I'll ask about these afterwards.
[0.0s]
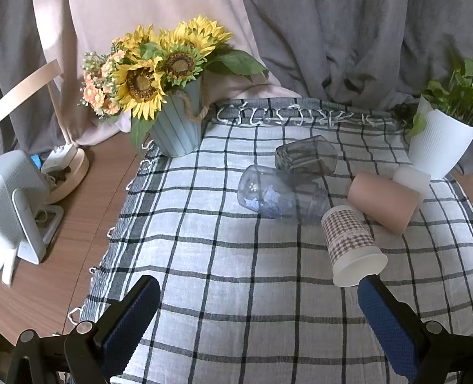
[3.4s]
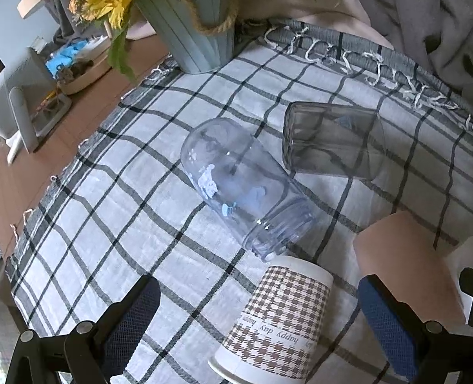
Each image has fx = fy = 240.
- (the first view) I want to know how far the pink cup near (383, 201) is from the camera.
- Roughly 299 mm.
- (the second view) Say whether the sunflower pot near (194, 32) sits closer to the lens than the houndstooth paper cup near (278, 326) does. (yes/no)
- No.
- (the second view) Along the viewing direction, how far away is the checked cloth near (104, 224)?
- I'd say 255 mm.
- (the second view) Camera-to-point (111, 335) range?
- It's about 63 mm away.
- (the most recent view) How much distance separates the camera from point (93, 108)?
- It's about 386 mm away.
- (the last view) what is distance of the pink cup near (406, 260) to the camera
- The pink cup near (406, 260) sits about 132 mm away.
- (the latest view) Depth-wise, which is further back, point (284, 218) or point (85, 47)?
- Point (85, 47) is more distant.
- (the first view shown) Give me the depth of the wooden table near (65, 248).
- It's about 373 mm away.
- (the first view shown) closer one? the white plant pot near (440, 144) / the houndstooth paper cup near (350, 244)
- That's the houndstooth paper cup.
